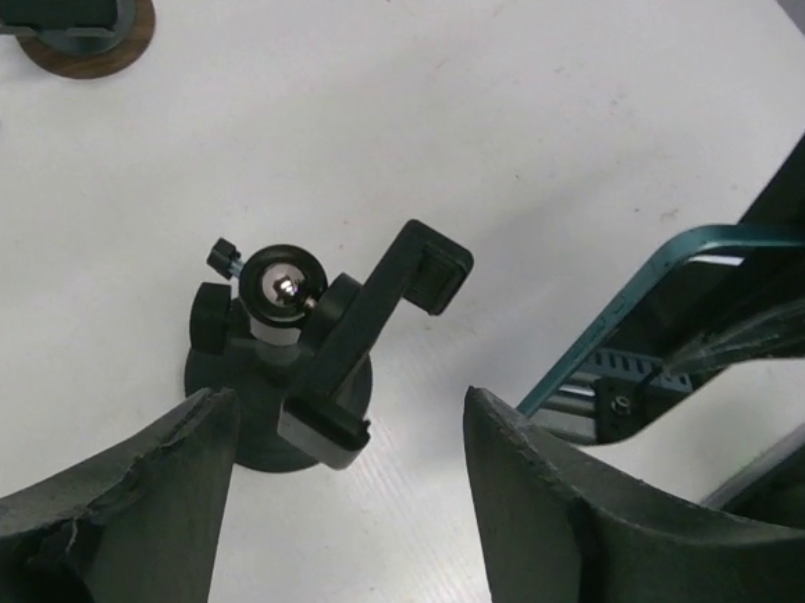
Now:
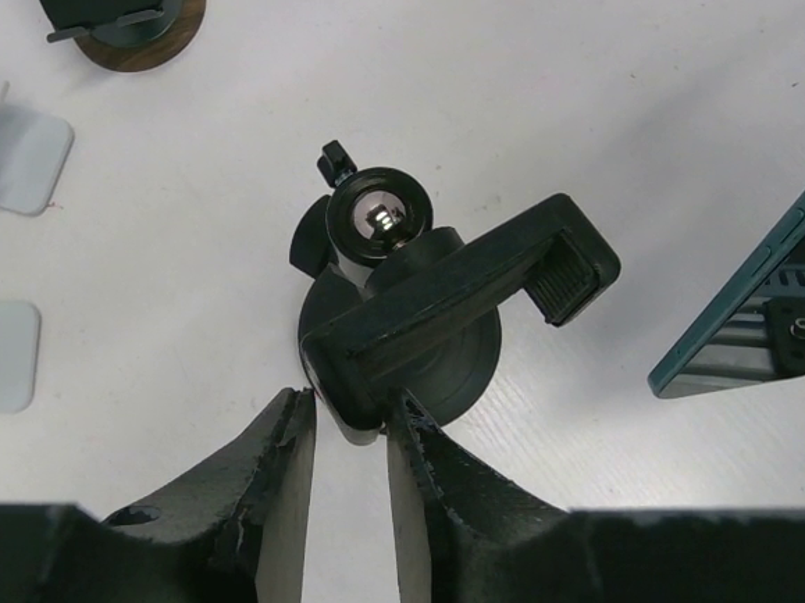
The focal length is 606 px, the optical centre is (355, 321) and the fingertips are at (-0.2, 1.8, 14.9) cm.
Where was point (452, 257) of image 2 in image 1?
[359, 300]
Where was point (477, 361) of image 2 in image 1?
[355, 400]
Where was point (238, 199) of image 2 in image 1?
[156, 219]
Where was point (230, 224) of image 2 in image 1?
[144, 241]
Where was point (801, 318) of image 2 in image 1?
[621, 397]
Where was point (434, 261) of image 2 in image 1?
[347, 308]
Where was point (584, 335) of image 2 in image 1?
[450, 390]
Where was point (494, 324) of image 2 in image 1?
[367, 371]
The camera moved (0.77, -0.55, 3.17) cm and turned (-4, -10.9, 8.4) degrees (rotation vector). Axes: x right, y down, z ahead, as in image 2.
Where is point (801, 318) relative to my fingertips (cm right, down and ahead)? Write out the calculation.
In image 1: (621, 397)
Lens distortion: too large to triangulate
Estimated depth ~ 17.6 cm
Right of the camera ~ 13.2 cm
Down from the camera ~ -0.1 cm
Offset = (right, down, depth) - fingertips = (13.2, -0.1, 17.6) - (-0.2, 1.8, 14.9) = (13.4, -1.9, 2.7) cm
Is that point where the fingertips would close? no
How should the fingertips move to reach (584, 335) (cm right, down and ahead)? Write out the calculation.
In image 1: (450, 390)
Lens distortion: small
Corrected for the turn = (450, 390) rotated by (4, 10.9, -8.4) degrees = (579, 326)
Shift in y = 326 - 335 = -9 px, too small to triangulate
Estimated depth ~ 33.4 cm
Right of the camera = (x - centre x) * depth / focal length = (584 - 355) * 33.4 / 606 = 12.6 cm
Down from the camera = (y - centre y) * depth / focal length = (335 - 321) * 33.4 / 606 = 0.8 cm
Offset = (right, down, depth) - fingertips = (12.6, 0.8, 33.4) - (-0.2, 1.8, 14.9) = (12.8, -1.0, 18.5) cm
Is that point where the fingertips would close? no
